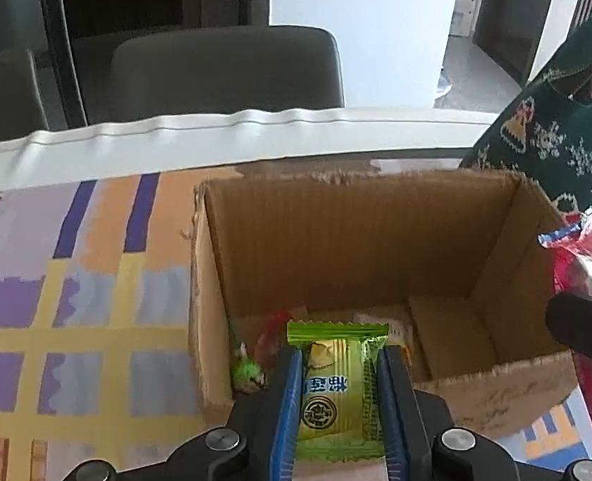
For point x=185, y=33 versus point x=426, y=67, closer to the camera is point x=185, y=33.
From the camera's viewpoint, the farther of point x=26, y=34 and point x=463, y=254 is point x=26, y=34.
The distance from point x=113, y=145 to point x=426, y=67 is 117 cm.
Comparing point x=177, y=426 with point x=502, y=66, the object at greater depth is point x=502, y=66.
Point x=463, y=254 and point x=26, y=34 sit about 315 cm from each other.
